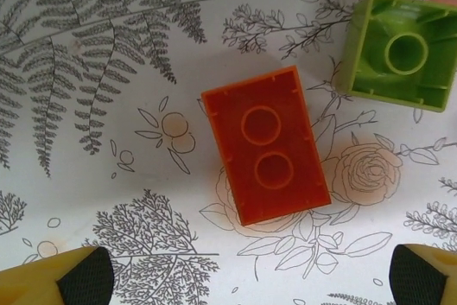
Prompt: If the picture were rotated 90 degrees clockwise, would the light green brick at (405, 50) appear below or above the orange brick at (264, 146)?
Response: below

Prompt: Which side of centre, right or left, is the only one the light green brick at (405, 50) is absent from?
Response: left

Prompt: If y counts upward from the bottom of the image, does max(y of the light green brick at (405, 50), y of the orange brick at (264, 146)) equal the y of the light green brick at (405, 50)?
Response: yes

